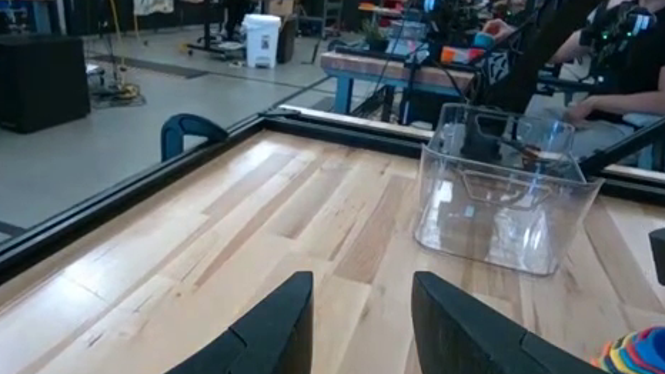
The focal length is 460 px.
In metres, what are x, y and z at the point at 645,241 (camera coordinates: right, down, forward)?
(0.380, 0.067, 0.558)

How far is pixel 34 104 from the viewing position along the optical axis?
117.14 inches

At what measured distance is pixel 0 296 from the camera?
1.135 ft

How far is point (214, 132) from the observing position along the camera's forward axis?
672 millimetres

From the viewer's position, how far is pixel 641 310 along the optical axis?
16.65 inches

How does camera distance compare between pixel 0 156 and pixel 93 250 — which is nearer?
pixel 93 250

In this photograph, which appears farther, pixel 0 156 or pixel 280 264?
pixel 0 156

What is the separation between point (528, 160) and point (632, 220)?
0.178 meters

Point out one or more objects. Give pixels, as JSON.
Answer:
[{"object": "clear plastic basket", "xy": [503, 203]}]

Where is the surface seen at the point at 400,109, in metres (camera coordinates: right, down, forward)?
(0.270, -0.308, 1.869)

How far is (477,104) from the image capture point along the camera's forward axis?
695 mm

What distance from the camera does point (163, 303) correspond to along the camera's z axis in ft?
1.186

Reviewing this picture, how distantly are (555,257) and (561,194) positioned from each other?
69mm

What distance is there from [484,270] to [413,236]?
8.6 centimetres

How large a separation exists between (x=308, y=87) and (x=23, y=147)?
2.373m

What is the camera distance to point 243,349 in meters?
0.066

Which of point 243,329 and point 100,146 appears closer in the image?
point 243,329

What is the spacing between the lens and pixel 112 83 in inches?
152.99
